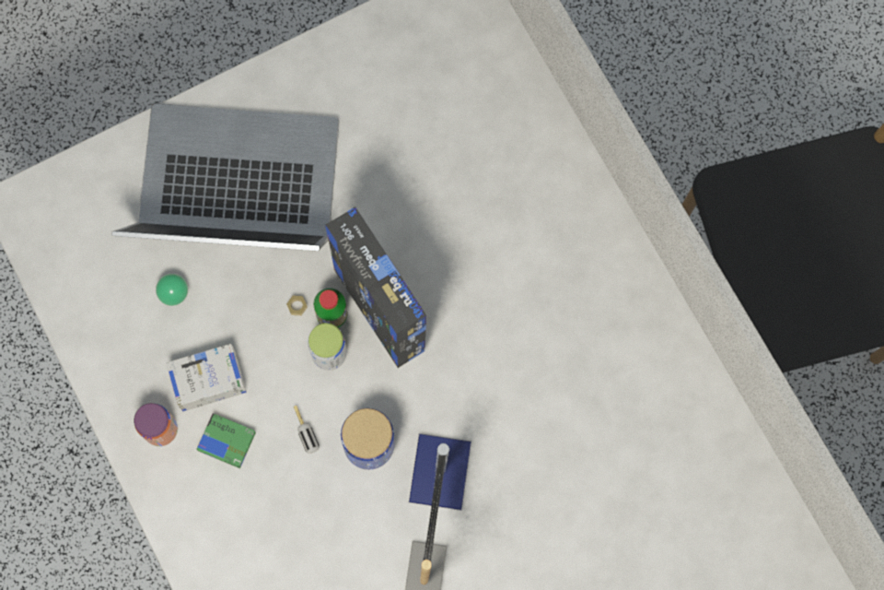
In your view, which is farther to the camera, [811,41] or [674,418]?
[811,41]

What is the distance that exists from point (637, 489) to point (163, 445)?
32.26 inches

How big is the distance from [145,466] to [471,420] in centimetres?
56.5

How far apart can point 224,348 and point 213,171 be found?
1.117ft

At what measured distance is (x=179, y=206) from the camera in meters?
2.792

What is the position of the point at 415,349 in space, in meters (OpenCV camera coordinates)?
(-0.045, 0.094, 2.682)

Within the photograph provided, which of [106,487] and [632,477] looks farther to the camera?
[106,487]

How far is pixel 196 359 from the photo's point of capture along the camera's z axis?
2675mm

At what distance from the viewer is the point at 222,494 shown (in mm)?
2686

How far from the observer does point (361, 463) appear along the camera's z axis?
261.7 centimetres

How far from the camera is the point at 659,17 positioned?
3.725 metres

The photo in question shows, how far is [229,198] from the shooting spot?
2797mm

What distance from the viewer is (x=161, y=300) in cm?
272.6

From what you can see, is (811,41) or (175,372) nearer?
(175,372)

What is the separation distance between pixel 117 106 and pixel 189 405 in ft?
3.930

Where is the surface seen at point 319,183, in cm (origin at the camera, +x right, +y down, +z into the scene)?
(-21.8, -19.9, 280.6)

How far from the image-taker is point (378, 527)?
2.678 meters
